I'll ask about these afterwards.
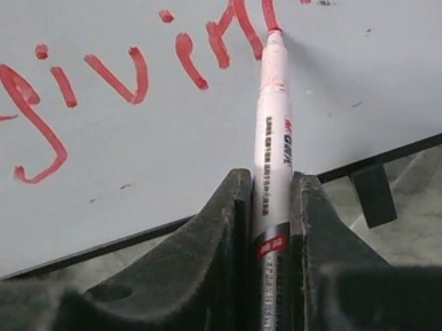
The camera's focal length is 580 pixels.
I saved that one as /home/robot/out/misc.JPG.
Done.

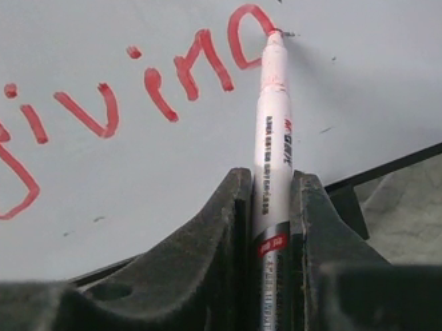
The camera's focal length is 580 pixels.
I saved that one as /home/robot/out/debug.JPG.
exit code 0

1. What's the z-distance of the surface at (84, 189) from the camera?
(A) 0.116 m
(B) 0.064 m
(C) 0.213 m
(C) 0.213 m
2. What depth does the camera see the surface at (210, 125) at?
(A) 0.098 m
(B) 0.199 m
(B) 0.199 m
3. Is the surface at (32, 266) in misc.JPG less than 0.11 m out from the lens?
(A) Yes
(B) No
(B) No
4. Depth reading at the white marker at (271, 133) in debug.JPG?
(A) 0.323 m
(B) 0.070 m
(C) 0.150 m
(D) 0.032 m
(C) 0.150 m
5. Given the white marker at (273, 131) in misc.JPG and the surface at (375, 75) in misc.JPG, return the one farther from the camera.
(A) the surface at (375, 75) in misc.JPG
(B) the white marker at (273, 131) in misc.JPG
(A) the surface at (375, 75) in misc.JPG
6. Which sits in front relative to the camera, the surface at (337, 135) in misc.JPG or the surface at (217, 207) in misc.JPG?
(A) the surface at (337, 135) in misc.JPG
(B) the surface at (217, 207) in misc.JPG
(B) the surface at (217, 207) in misc.JPG
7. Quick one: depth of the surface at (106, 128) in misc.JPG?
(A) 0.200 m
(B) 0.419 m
(A) 0.200 m
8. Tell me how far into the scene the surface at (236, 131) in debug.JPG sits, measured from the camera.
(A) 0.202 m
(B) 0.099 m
(A) 0.202 m
